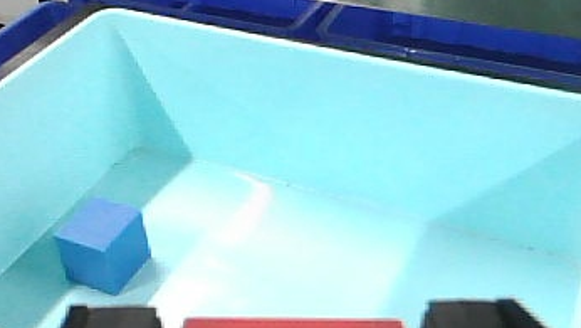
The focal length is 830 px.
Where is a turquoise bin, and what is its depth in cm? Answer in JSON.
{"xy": [309, 180], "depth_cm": 51.4}
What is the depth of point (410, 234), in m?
0.480
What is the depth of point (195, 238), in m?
0.484
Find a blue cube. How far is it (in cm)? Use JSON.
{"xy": [104, 251], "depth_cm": 43.1}
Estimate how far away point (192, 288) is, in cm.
45.2
